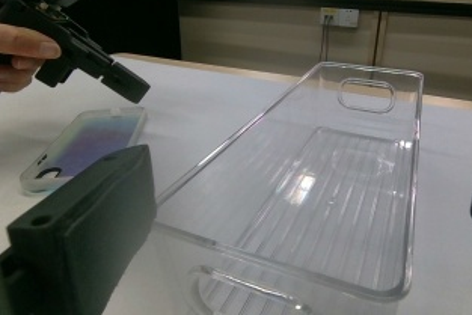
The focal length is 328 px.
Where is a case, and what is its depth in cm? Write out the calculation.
Location: (77, 146)
Opposite edges: (20, 178), (142, 109)
Apparent span = √((142 − 20)² + (178 − 109)²) = 140 px
Physical span ≈ 14.7 cm
Depth = focal length × physical span ÷ apparent span = 328 × 14.7 ÷ 140 = 34.4 cm
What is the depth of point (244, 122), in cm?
37.5
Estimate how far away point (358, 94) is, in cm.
32.9
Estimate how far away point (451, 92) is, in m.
1.44
